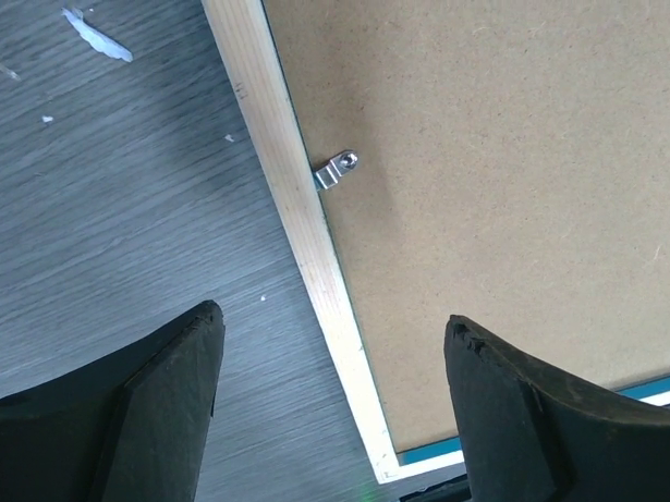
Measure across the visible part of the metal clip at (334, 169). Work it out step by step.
Real size: about 1.8 cm
Opposite edges: (317, 184), (355, 153)
Size in the image = sqrt((355 - 317)^2 + (184 - 153)^2) = 49 px
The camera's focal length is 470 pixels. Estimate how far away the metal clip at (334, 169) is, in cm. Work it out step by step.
Distance = focal length * real size / size in the image = 470 * 1.8 / 49 = 17.3 cm
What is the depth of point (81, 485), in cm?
6.8
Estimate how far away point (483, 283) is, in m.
0.221
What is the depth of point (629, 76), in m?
0.168
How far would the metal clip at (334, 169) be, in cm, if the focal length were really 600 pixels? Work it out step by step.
Distance = focal length * real size / size in the image = 600 * 1.8 / 49 = 22.0 cm
